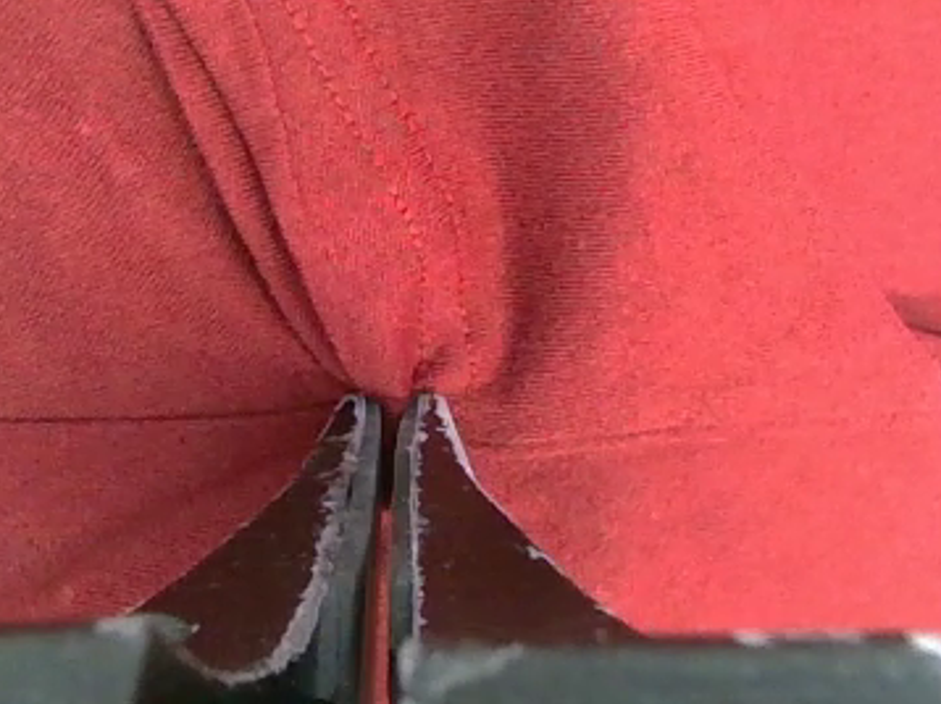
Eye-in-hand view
Prompt: Tell me if the tool tip is pointed at the cloth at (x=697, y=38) with no more than 33 millimetres of miss.
Response: No.

Prompt: How far in front of the end effector tip, along its axis, is the cloth? Answer in millimetres.
Response: 31 millimetres.

